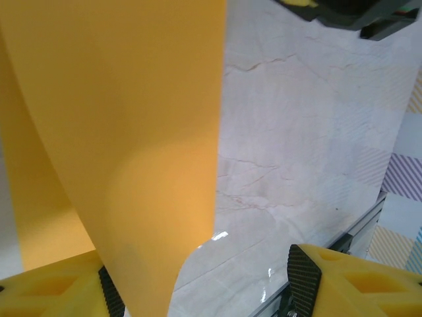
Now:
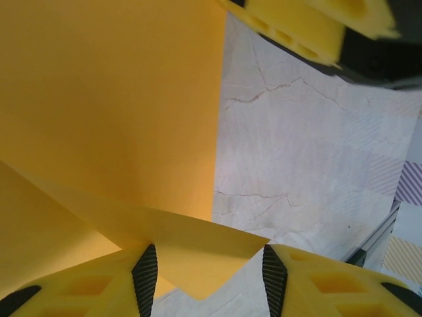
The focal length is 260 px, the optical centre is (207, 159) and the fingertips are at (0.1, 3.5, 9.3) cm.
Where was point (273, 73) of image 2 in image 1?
[270, 46]
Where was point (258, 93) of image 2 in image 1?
[256, 63]
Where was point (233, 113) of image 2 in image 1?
[232, 79]
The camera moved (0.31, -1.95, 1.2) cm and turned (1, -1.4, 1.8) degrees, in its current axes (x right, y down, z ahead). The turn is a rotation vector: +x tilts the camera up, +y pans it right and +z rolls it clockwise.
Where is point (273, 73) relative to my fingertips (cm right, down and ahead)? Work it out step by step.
In image 1: (270, 46)
Lens distortion: small
With the camera's turn undone = (270, 46) rotated by (-1, 1.4, -1.8) degrees = (273, 49)
Parallax in y = 49 − 73 = -24 px
Pixels from centre = 49 − 159 = -110 px
Depth = (focal length × move down − pixels from centre × move ahead) / parallax = (260 × (-1.95) − (-110) × 1.2) / (-24) = (-507 − (-132)) / (-24) = -375 / (-24) = 15.6 cm
Right of the camera = (x − centre x) × depth / focal length = (273 − 207) × 15.6 / 260 = 4.0 cm
Down from the camera = (y − centre y) × depth / focal length = (73 − 159) × 15.6 / 260 = -5.2 cm
From the fingertips = (right, down, depth) − fingertips = (4.0, -5.2, 15.6) − (0.1, 3.5, 9.3) = (3.9, -8.7, 6.3) cm
Is that point where the fingertips would close? no
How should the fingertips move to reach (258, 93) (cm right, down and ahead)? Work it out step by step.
In image 1: (256, 63)
Lens distortion: small
With the camera's turn undone = (256, 63) rotated by (-1, 1.4, -1.8) degrees = (259, 66)
Parallax in y = 66 − 93 = -27 px
Pixels from centre = 66 − 159 = -93 px
Depth = (focal length × move down − pixels from centre × move ahead) / parallax = (260 × (-1.95) − (-93) × 1.2) / (-27) = (-507 − (-111.6)) / (-27) = -395.4 / (-27) = 14.6 cm
Right of the camera = (x − centre x) × depth / focal length = (258 − 207) × 14.6 / 260 = 2.9 cm
Down from the camera = (y − centre y) × depth / focal length = (93 − 159) × 14.6 / 260 = -3.7 cm
From the fingertips = (right, down, depth) − fingertips = (2.9, -3.7, 14.6) − (0.1, 3.5, 9.3) = (2.8, -7.2, 5.3) cm
Is that point where the fingertips would close? no
